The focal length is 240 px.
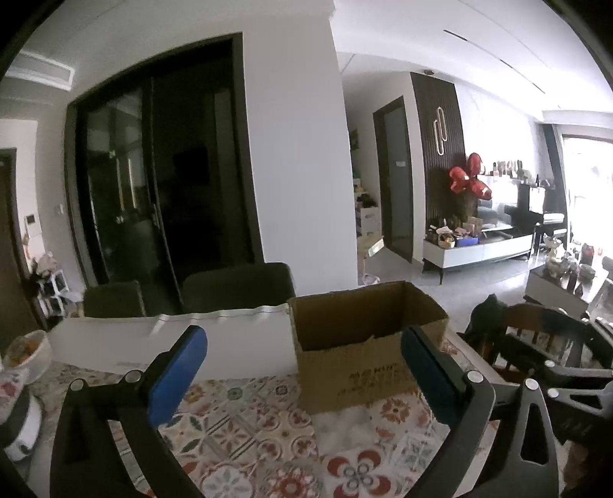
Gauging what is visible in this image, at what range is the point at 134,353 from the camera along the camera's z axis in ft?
1.584

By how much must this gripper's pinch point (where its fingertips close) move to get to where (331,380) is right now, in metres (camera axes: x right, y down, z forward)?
(0.040, 0.134, 0.169)

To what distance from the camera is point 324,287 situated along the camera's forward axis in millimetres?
1574

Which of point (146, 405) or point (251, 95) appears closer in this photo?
point (146, 405)

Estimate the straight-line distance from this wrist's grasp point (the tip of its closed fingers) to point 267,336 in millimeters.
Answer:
462

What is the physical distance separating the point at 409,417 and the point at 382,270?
8.289ft

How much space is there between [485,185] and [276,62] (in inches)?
91.97

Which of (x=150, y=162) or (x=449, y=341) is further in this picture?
(x=150, y=162)

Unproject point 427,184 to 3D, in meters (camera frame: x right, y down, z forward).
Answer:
(1.333, -0.818, 2.198)

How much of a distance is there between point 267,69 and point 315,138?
0.560 metres

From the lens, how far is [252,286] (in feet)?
2.383

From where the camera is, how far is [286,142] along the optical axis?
49.10 inches

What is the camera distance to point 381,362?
0.299 meters

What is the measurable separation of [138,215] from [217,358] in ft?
4.646

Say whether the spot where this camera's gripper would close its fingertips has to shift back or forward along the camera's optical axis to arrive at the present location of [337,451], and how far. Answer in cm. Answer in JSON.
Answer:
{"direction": "forward", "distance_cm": 12.6}

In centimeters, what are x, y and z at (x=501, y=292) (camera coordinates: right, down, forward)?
(203.6, 33.1, 178.4)

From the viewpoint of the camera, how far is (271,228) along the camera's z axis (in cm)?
139.6

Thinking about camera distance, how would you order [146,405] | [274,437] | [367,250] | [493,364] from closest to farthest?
[146,405] < [274,437] < [493,364] < [367,250]

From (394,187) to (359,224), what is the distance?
0.806 metres

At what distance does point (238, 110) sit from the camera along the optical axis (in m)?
1.144

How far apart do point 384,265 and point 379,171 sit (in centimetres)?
148.0

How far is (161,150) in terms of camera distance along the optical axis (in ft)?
4.156

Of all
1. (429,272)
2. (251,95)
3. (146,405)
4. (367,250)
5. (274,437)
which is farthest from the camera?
(429,272)

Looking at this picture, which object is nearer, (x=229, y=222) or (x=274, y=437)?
(x=274, y=437)

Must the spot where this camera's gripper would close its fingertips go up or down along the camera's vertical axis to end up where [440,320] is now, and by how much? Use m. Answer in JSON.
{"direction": "down", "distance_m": 0.052}

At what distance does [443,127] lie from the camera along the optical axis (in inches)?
76.17

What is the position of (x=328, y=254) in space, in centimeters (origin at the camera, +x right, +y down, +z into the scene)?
(15.7, -4.2, 150.2)
